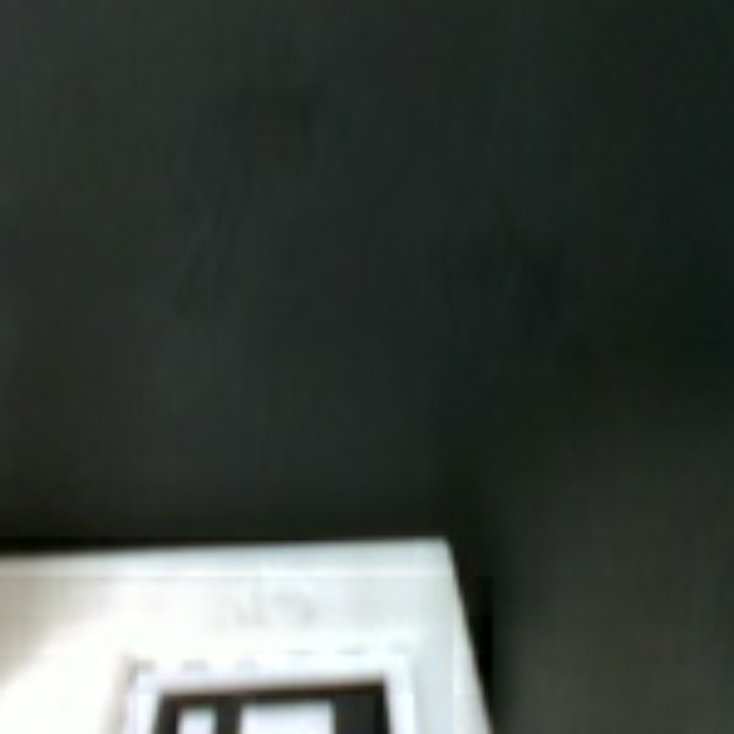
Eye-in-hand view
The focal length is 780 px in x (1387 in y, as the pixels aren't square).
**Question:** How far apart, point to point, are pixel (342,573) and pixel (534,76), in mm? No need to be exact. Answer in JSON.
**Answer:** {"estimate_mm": 35}

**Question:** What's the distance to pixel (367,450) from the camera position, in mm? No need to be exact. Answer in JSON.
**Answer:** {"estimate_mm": 87}

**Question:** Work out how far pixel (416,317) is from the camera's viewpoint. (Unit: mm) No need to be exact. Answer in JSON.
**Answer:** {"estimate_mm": 85}

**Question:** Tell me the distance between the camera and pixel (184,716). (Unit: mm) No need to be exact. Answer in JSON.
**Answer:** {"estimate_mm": 64}

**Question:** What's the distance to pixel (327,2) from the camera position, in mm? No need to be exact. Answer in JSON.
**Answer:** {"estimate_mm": 79}

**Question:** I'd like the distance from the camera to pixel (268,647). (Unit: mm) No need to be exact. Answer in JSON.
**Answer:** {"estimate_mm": 70}

